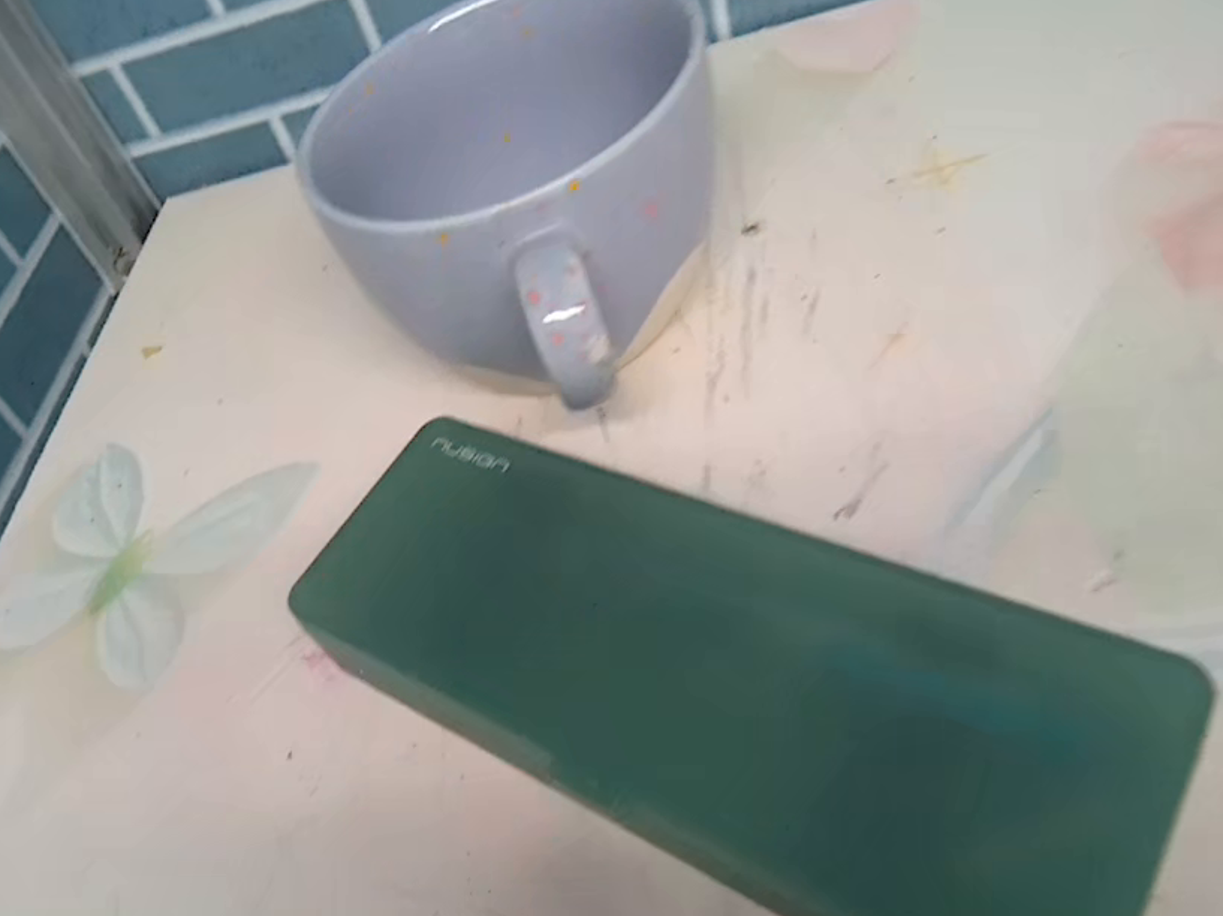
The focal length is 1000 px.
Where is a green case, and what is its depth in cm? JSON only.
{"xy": [894, 749], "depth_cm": 19.9}
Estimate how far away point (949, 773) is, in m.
0.192
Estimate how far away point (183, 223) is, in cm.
45.4
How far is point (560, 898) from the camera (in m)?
0.215
